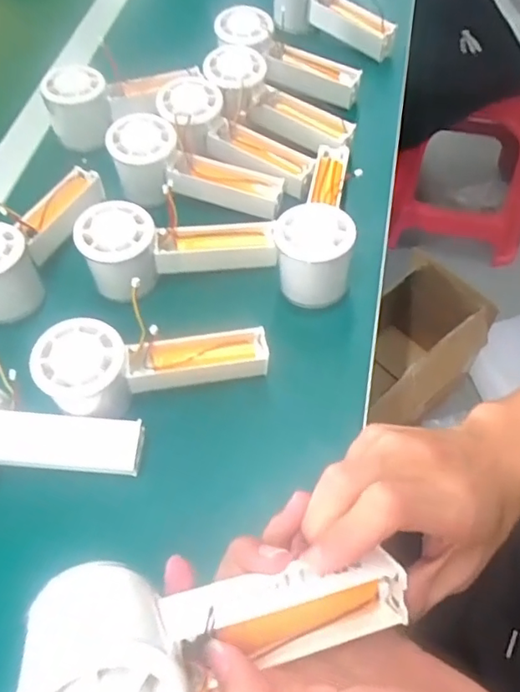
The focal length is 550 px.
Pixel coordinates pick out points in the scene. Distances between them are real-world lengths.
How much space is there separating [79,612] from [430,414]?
3.332 feet

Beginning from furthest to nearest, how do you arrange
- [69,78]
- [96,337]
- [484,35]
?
[484,35] > [69,78] > [96,337]

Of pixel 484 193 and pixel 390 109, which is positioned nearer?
pixel 390 109

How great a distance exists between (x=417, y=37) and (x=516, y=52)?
0.174 meters

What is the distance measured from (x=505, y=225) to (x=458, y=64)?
0.477 meters

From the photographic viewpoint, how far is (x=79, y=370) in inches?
13.82

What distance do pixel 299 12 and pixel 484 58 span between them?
500 mm

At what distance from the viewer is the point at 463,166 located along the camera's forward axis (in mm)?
1438

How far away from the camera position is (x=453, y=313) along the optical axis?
43.62 inches

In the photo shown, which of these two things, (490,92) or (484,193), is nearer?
(490,92)

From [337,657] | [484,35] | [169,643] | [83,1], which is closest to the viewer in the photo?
[169,643]

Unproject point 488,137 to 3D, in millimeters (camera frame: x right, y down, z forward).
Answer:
(586, -535, 1405)

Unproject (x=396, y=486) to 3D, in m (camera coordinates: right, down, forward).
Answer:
(0.057, 0.059, 0.232)

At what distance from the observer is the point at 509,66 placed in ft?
3.122

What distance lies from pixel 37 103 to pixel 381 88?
0.343 metres

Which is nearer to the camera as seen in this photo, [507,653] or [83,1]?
[507,653]

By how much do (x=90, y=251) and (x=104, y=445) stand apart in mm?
137

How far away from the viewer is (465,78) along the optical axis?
97.2cm

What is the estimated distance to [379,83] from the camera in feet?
1.882

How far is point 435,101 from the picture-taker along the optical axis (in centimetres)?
100.8

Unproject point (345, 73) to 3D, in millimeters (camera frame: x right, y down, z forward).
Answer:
(82, -261, 526)

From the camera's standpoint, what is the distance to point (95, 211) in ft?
1.345

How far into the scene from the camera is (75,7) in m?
1.740
